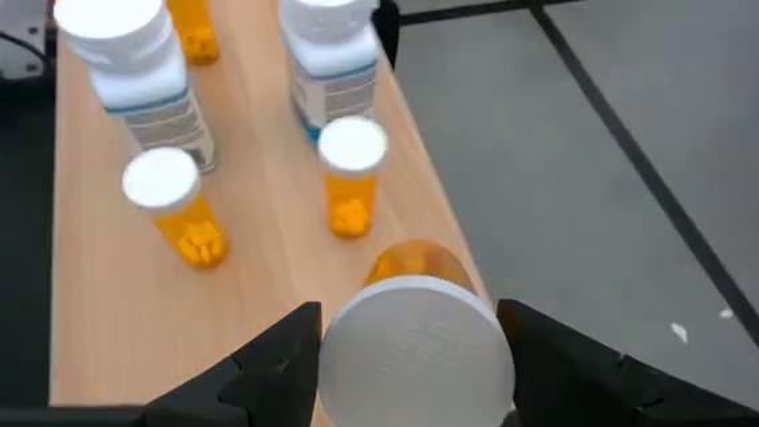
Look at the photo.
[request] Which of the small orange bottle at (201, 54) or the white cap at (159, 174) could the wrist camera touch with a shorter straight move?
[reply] the white cap
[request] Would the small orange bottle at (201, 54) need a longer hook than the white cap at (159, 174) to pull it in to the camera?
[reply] yes
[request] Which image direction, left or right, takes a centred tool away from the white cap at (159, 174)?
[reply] right
